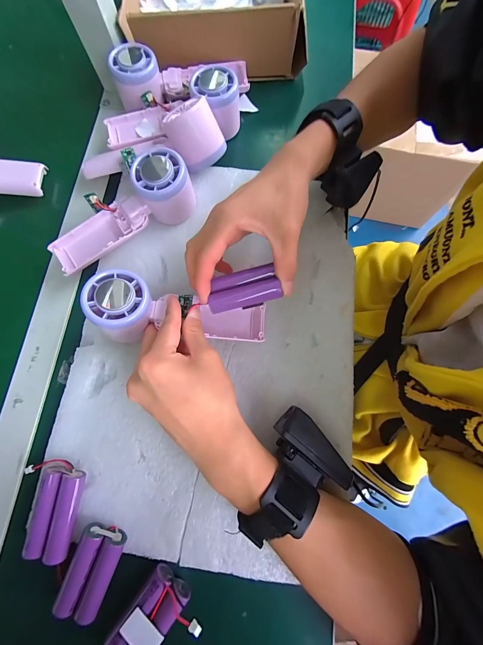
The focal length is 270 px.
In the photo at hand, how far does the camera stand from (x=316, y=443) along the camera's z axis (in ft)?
0.739

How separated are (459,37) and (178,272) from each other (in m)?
0.311

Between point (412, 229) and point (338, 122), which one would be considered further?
point (412, 229)

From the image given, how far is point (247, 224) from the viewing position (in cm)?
21.7

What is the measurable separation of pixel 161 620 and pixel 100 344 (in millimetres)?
240

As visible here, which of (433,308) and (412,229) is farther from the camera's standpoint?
(412,229)

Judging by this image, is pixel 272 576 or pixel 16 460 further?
pixel 16 460

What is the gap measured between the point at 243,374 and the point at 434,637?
217 mm

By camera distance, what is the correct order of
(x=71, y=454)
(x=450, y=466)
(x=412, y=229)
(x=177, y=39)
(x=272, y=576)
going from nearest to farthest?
(x=450, y=466), (x=272, y=576), (x=71, y=454), (x=177, y=39), (x=412, y=229)

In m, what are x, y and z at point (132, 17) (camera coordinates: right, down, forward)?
(-0.124, -0.343, 0.306)

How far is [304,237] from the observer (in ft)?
1.008

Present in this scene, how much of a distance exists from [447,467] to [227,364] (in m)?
0.196

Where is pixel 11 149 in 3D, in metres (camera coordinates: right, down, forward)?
(-0.364, -0.273, 0.428)

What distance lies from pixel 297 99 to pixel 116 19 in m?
0.238

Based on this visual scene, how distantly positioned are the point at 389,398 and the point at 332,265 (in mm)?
206

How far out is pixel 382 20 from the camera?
123.9cm

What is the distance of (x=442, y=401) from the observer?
0.221 metres

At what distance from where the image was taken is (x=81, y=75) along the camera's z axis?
384mm

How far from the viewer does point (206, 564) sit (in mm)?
231

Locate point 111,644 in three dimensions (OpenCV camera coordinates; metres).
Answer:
(-0.101, 0.250, 0.210)

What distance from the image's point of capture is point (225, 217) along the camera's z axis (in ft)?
0.709

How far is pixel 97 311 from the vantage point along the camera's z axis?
0.751 feet

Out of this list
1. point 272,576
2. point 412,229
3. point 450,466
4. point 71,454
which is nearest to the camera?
point 450,466
